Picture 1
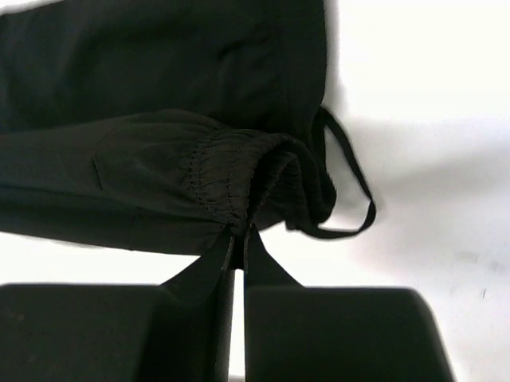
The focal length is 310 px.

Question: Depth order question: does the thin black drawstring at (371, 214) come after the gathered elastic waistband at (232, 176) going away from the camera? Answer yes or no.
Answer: Yes.

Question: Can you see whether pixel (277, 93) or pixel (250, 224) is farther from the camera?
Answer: Looks like pixel (277, 93).

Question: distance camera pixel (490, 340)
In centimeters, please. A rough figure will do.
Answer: Somewhere near 26 cm.

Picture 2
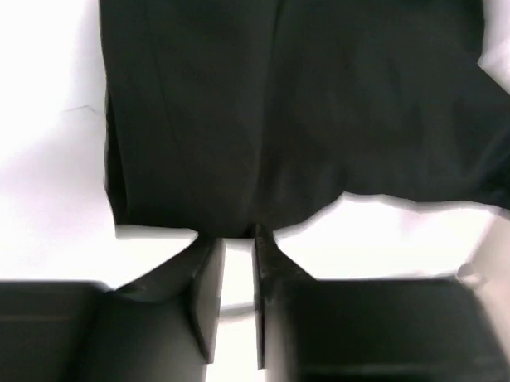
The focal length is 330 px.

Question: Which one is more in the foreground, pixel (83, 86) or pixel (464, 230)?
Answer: Pixel (83, 86), it seems.

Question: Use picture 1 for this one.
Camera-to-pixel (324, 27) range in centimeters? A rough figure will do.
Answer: That's 21 cm.

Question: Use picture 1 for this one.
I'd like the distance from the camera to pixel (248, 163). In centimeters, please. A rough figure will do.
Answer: 15 cm, roughly.

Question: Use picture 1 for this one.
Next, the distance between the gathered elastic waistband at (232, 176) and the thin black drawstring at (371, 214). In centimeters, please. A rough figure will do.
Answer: Estimated: 14 cm.

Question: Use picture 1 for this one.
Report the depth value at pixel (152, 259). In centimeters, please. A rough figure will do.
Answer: 39 cm.

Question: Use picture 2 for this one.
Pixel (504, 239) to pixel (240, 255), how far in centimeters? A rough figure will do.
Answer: I'd say 66 cm.

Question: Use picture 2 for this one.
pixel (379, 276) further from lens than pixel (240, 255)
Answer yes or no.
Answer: Yes.

